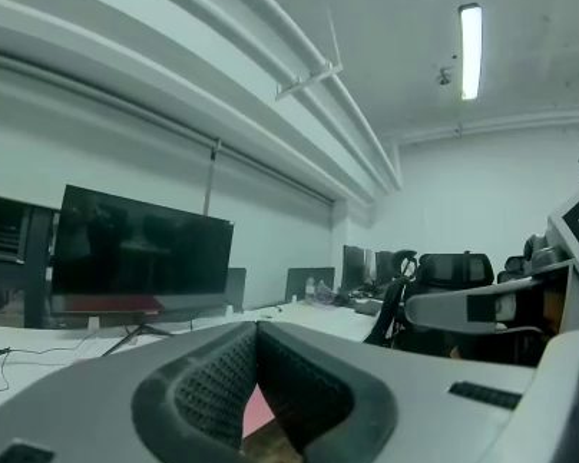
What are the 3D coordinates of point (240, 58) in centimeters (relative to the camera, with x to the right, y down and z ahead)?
(-26.8, -104.6, 106.2)

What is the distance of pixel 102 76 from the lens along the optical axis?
63.1 centimetres

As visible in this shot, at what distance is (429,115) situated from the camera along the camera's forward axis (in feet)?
9.173

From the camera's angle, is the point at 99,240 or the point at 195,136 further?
the point at 195,136

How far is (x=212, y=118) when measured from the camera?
1082 mm

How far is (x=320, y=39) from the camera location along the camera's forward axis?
173.4cm

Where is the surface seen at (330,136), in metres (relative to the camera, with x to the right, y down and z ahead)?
(0.426, -0.941, 2.076)

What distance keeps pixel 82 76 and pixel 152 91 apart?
14.19 inches

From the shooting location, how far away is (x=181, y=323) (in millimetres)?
829

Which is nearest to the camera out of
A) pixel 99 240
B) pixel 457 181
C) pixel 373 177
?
pixel 99 240

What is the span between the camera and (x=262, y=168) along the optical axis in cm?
170.0

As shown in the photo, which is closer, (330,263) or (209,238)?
(209,238)

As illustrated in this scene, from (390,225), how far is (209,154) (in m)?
3.044

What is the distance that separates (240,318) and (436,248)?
3.154 m

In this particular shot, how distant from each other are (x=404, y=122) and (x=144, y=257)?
3774 millimetres

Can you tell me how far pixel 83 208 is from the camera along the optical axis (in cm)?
43.9

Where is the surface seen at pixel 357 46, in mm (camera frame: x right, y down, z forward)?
(767, -1877, 1801)

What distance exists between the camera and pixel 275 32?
76.3 centimetres

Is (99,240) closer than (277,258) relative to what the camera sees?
Yes

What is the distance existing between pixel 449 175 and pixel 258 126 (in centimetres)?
313.5

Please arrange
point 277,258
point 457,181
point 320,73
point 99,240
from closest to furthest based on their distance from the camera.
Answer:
point 99,240 < point 320,73 < point 277,258 < point 457,181

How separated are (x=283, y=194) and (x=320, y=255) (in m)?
0.950

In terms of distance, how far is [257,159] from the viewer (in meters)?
1.635
